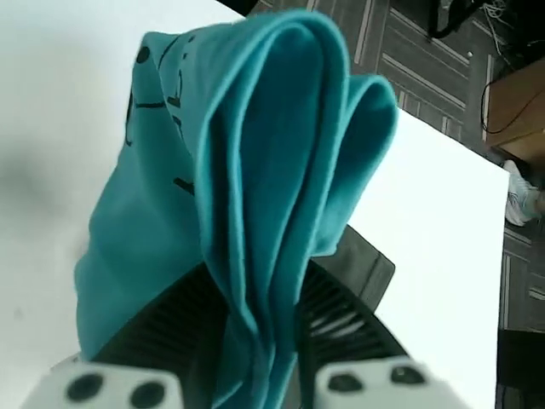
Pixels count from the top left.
For pixel x=527, y=266 and pixel x=395, y=238, which is farther from the camera?
(a) pixel x=527, y=266
(b) pixel x=395, y=238
-> (a)
Find the depth of pixel x=455, y=161.
(a) 89.8 centimeters
(b) 310.6 centimeters
(c) 167.0 centimeters
(d) 48.3 centimeters
-> (d)
How far from the camera would you say pixel x=511, y=40 is?
(a) 56.6 centimeters
(b) 190.6 centimeters
(c) 103.9 centimeters
(d) 349.5 centimeters
-> (b)
